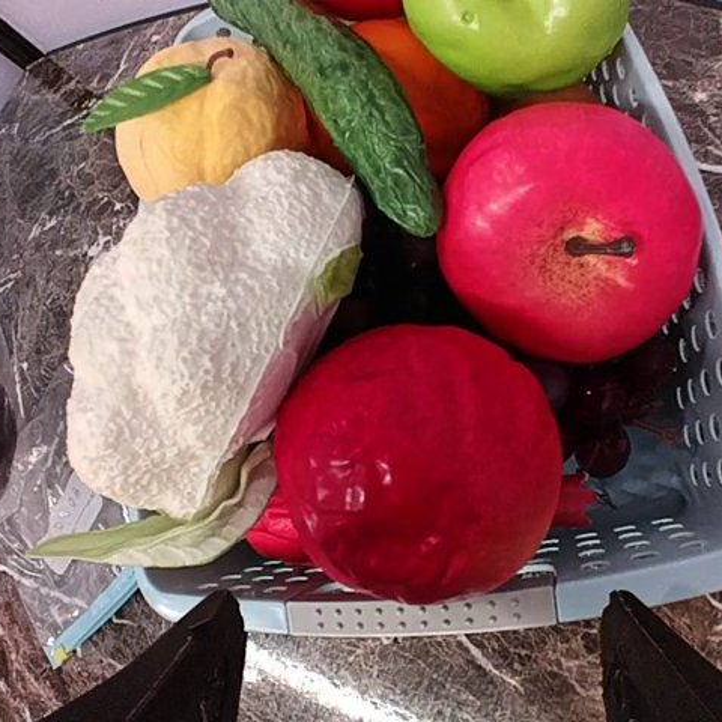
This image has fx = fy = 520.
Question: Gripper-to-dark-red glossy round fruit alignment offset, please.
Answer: Left by 1 millimetre / up by 26 millimetres

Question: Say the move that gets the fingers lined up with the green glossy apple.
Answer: Right by 28 millimetres / up by 118 millimetres

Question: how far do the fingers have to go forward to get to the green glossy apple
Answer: About 96 millimetres

